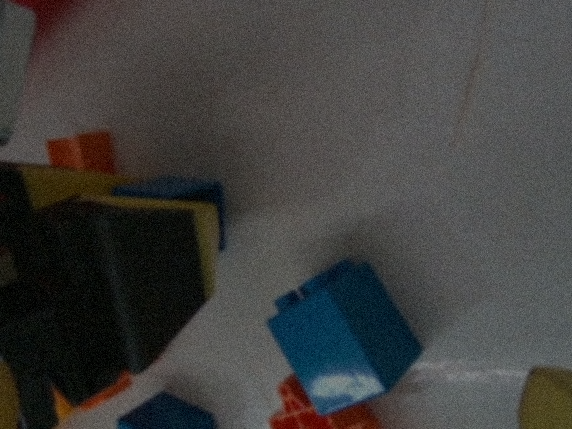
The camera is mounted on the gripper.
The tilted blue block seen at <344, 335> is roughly four centimetres across.
